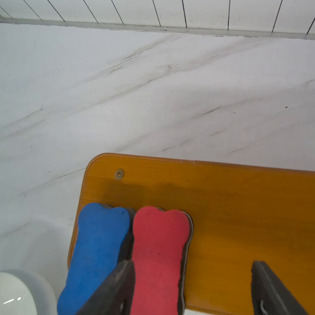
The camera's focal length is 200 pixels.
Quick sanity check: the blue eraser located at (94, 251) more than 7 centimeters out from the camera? yes
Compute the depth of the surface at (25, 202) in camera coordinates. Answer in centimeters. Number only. 37.4
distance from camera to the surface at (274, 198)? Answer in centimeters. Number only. 13.5
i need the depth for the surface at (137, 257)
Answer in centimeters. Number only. 12.1
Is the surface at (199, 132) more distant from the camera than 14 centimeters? yes
